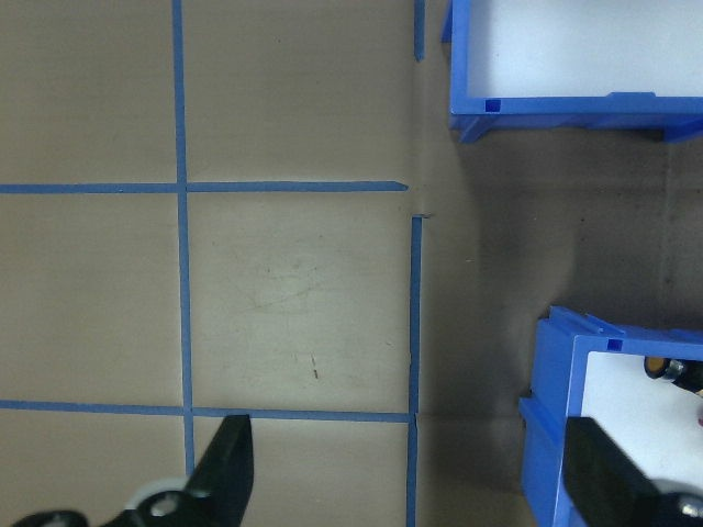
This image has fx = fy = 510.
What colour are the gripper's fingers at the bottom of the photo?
Black

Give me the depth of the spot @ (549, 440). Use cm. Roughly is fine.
41

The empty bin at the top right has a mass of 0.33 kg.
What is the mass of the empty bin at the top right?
The empty bin has a mass of 0.33 kg.

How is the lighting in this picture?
Rather dim, with soft shadows

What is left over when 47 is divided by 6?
The remainder is 5, because 6 times 7 is 42.

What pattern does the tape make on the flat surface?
A grid of squares

